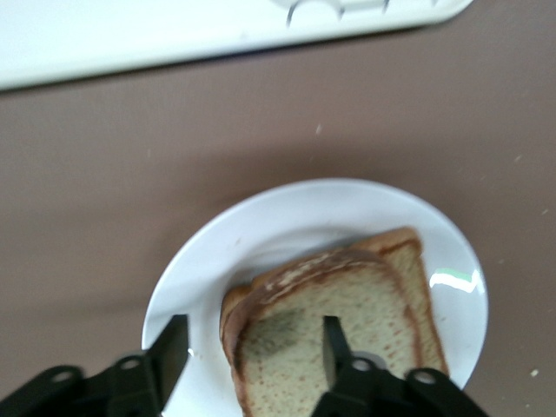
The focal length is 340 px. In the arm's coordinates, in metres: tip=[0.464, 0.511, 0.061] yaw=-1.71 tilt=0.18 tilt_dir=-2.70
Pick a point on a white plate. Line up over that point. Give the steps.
White plate: pixel (290, 221)
Where the gripper would land: (257, 323)
Gap right in the picture ≈ 0.022 m
Gap up in the picture ≈ 0.042 m
Picture right, in the arm's axes = (cos(yaw), sin(yaw)) = (cos(-1.71), sin(-1.71)) = (-0.139, -0.990)
Picture up, in the arm's axes = (-sin(yaw), cos(yaw)) = (0.990, -0.139)
Move = gap right × picture right + gap up × picture up = 0.022 × (-0.139, -0.990) + 0.042 × (0.990, -0.139) = (0.039, -0.028) m
Goal = tip + move = (0.464, 0.511) + (0.039, -0.028) = (0.503, 0.483) m
Distance to move = √(0.039² + (-0.028)²) = 0.048 m
Lined up to begin with (within 0.02 m)? 0.048 ≥ 0.02, so no
